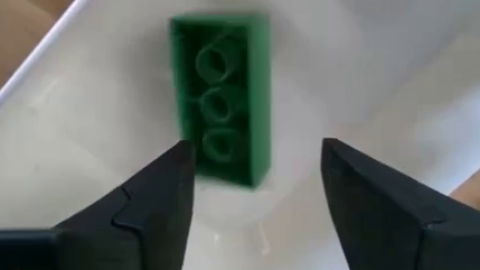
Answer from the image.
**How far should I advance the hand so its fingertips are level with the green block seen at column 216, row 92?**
1.0 inches

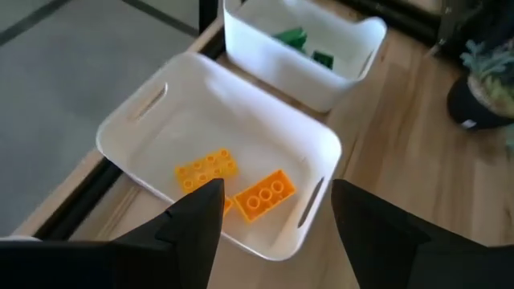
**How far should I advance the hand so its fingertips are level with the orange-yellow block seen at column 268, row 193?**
5.8 inches

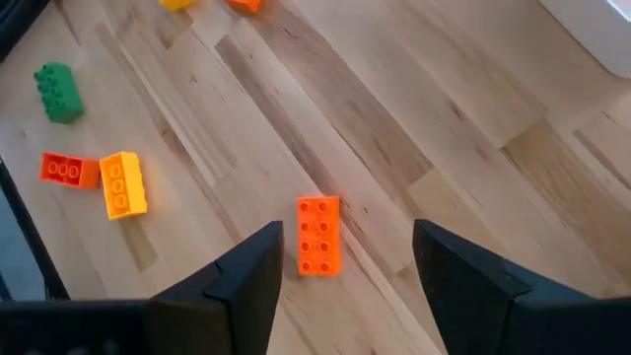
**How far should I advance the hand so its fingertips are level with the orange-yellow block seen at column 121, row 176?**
8.3 inches

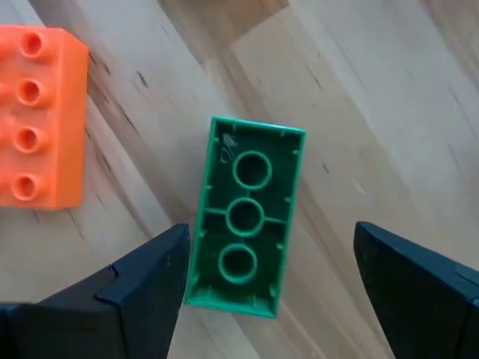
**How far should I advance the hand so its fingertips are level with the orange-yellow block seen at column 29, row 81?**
0.7 inches

